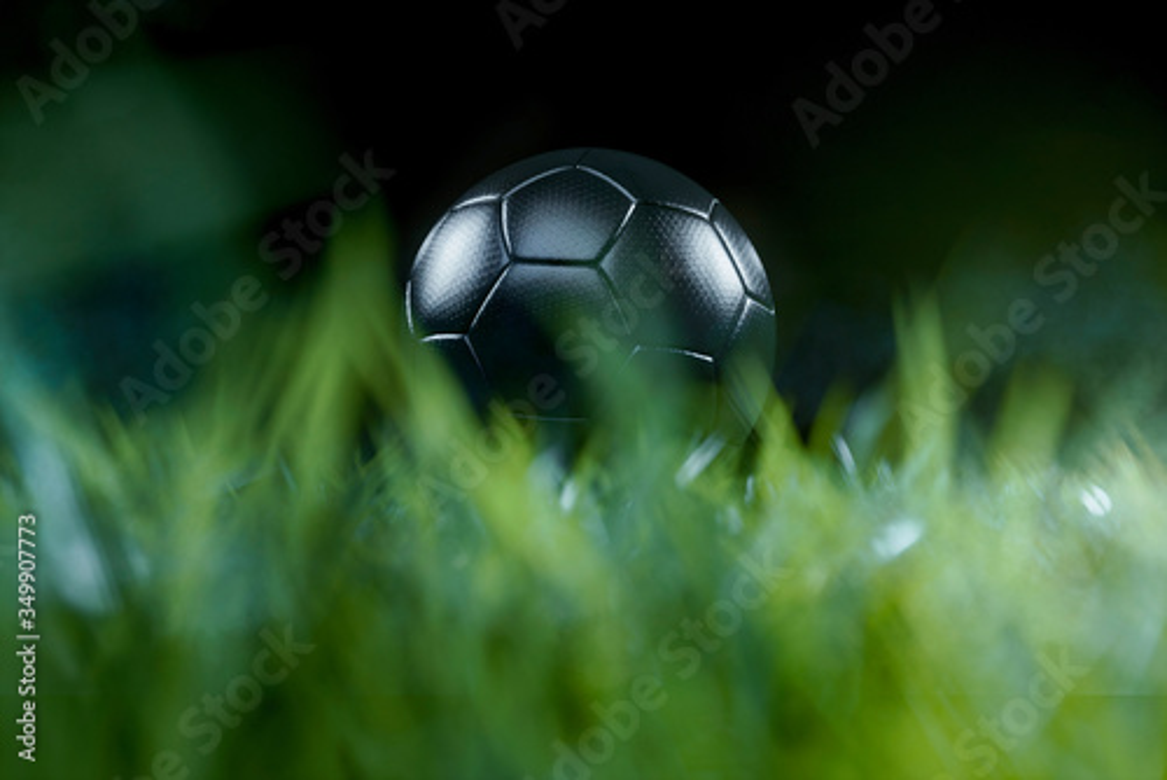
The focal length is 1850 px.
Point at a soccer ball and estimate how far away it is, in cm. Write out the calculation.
Pixel: (594, 290)
Edge pixels: (416, 258), (771, 323)
Span in pixels = √((771 - 416)² + (323 - 258)²) = 361 px
Physical span ≈ 21.6 cm
Depth = focal length × physical span / span in pixels = 1850 × 21.6 / 361 = 110.7 cm
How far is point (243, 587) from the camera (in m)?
0.656
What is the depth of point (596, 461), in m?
0.834
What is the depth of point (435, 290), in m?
1.144
